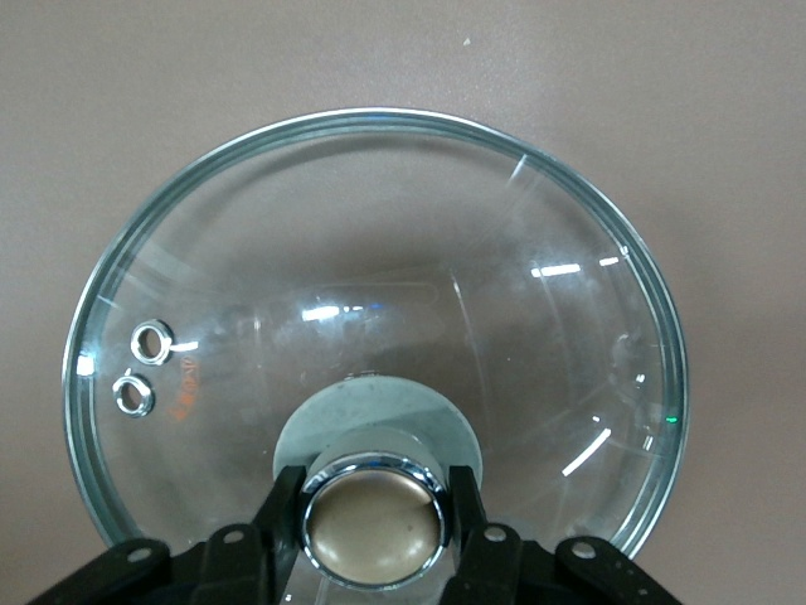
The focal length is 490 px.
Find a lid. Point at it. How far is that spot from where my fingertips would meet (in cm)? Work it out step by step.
Where the fingertips would meet: pixel (376, 492), depth ≈ 16.4 cm
Lid: pixel (334, 246), depth ≈ 20.0 cm
Forward = object depth - fingertip depth = 20.0 - 16.4 = 3.6 cm
Right of the fingertips ≈ -1.9 cm
Down from the fingertips ≈ -8.7 cm
Total distance = √(forward² + right² + down²) = √(3.6² + (-1.9)² + (-8.7)²) = 9.6 cm
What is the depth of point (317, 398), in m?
0.16
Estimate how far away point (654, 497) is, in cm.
20.1
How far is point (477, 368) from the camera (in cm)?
20.8
